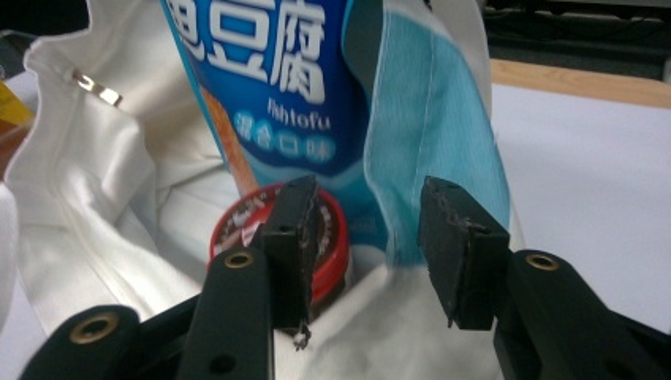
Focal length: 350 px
How far is the point at <424, 89> from where the picture was taken, in cm?
It's about 13.4 cm away.

I'd like to know the distance between the point at <166, 62> and the point at <348, 154>. (in cm)
The distance is about 17.8 cm.

which is nearer, the point at <86, 159> or the point at <348, 154>
Should be the point at <348, 154>.

Can you tell me whether the point at <434, 125> or the point at <92, 111> is closer to the camera?
It's the point at <434, 125>.

Which would the camera see as farther away: the point at <578, 24> or the point at <166, 62>?
Looks like the point at <578, 24>.

Let me check the distance from the point at <86, 159> to the point at <92, 111>. (in cm)
roughly 3.5 cm

